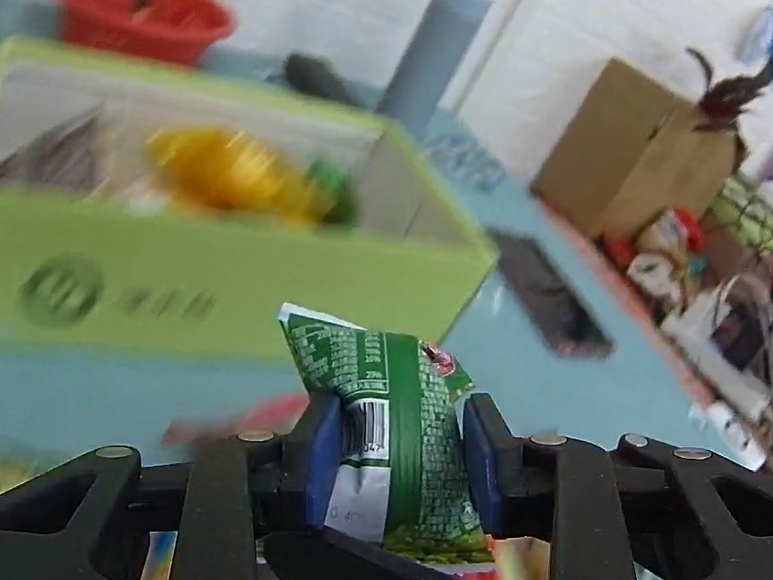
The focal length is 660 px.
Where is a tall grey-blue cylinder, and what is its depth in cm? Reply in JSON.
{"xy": [452, 18], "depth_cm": 64.0}
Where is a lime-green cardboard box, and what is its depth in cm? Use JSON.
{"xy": [57, 268], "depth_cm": 25.6}
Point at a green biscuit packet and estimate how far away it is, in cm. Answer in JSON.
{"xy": [399, 490], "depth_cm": 13.3}
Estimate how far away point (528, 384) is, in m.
0.459
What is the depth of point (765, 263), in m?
1.045
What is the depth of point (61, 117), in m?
0.361
